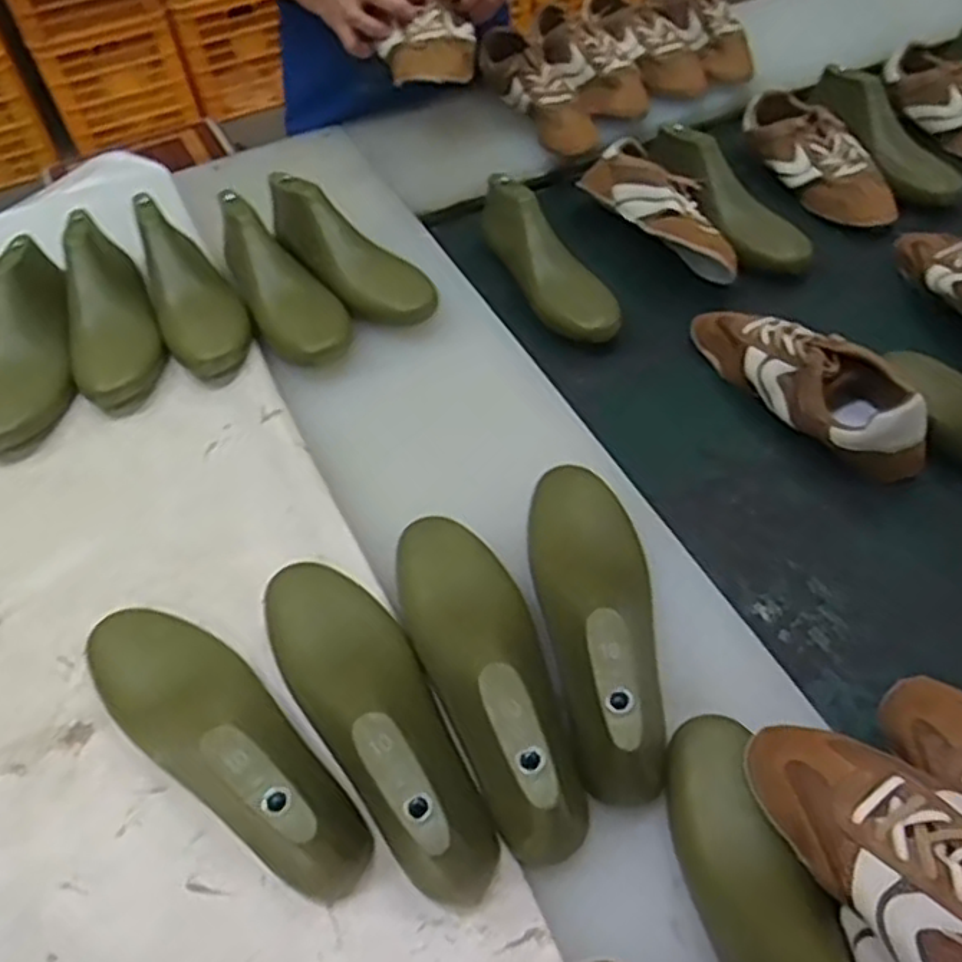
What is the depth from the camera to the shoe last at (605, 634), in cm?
59.7
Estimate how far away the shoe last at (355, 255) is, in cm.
90.3
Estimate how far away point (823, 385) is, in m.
0.766
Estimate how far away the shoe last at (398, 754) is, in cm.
55.9
